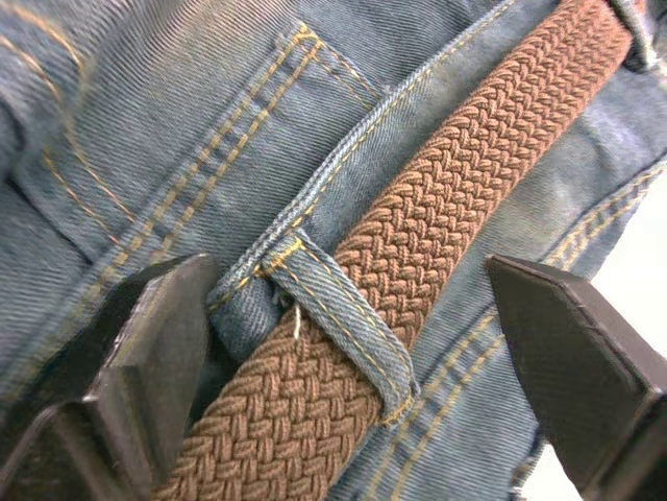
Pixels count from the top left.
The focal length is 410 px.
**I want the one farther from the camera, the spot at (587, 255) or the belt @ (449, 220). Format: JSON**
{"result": "spot at (587, 255)"}

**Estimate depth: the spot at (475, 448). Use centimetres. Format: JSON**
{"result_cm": 11.0}

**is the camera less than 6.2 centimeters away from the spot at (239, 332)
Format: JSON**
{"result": false}

